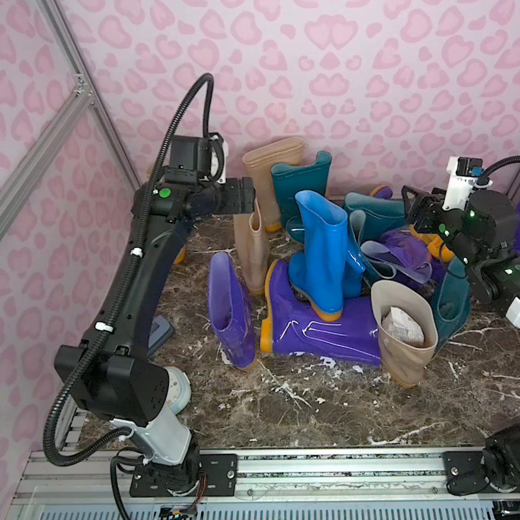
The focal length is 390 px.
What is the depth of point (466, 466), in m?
0.755
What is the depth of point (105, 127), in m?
1.032
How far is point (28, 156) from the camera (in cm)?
76.9
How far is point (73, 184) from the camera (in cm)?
93.6
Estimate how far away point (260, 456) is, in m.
0.785
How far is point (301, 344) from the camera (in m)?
0.870
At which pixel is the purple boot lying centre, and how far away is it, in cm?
(290, 326), 87.7 cm
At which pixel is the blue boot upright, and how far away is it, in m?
(327, 272), 0.810 m
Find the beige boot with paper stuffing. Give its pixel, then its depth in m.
(405, 314), 0.747 m
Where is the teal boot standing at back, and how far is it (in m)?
(289, 179), 0.942 m
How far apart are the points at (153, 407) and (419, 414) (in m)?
0.578
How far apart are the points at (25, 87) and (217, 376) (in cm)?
72.7
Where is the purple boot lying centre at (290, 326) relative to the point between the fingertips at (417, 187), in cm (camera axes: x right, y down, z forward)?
-25.3, 30.3, 12.9
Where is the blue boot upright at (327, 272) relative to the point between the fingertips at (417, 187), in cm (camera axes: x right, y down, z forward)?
-17.3, 17.1, 6.2
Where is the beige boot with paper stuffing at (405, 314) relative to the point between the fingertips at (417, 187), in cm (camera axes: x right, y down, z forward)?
-2.3, 24.7, -0.1
